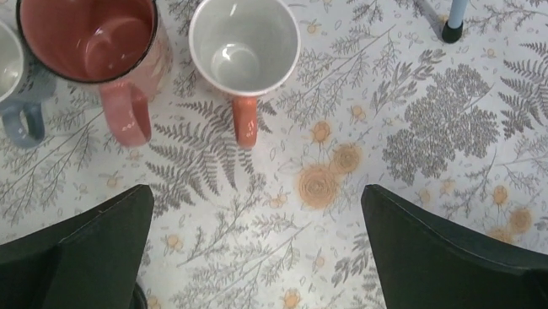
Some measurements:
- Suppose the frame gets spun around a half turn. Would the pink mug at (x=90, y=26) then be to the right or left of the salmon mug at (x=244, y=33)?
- Right.
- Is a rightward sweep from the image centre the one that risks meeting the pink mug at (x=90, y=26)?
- No.
